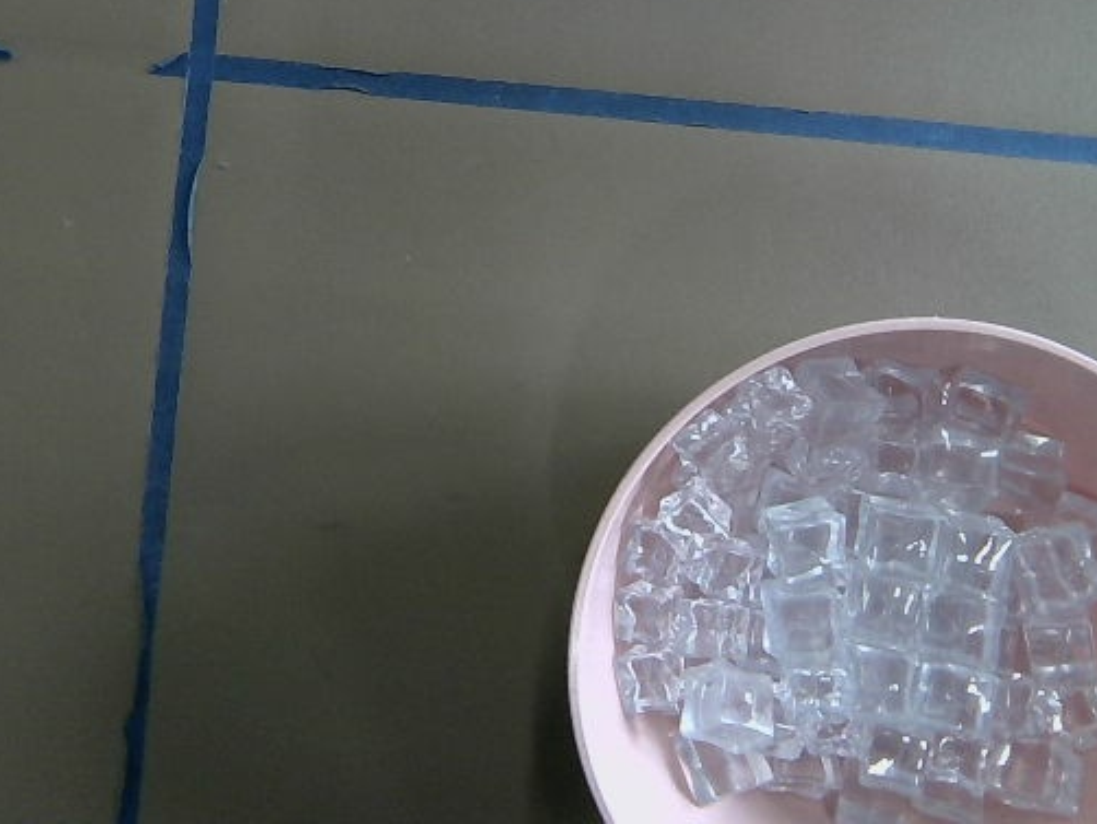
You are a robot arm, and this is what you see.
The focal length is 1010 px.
The small pale ice cube @ column 728, row 702: how wide? Answer: Approx. 0.029 m.
Estimate depth: the small pale ice cube @ column 728, row 702. Answer: Approx. 0.333 m.
